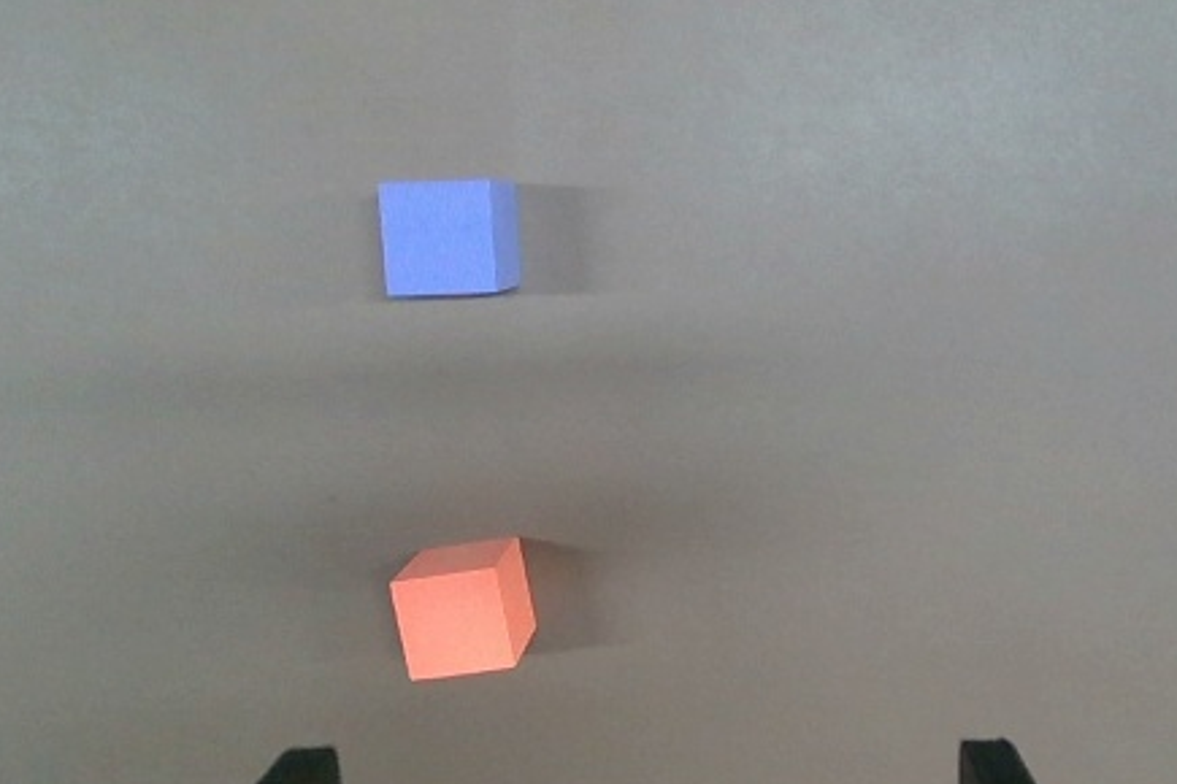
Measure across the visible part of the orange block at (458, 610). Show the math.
True size: about 8.3 cm
Opposite edges: (396, 620), (535, 599)
Apparent size = sqrt((535 - 396)^2 + (620 - 599)^2) = 141 px
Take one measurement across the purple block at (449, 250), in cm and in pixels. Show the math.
True size: about 6.0 cm
Opposite edges: (447, 182), (451, 296)
Apparent size = sqrt((451 - 447)^2 + (296 - 182)^2) = 114 px
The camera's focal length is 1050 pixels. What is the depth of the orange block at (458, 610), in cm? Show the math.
Distance = focal length * true size / apparent size = 1050 * 8.3 / 141 = 61.8 cm
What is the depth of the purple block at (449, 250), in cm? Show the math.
Distance = focal length * true size / apparent size = 1050 * 6.0 / 114 = 55.3 cm
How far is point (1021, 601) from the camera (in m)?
0.64
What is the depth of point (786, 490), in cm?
63.6
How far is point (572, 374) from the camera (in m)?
0.63
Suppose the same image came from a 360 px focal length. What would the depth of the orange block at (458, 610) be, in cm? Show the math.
Distance = focal length * true size / apparent size = 360 * 8.3 / 141 = 21.2 cm
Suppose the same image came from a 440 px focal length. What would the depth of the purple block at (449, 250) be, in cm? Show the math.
Distance = focal length * true size / apparent size = 440 * 6.0 / 114 = 23.2 cm
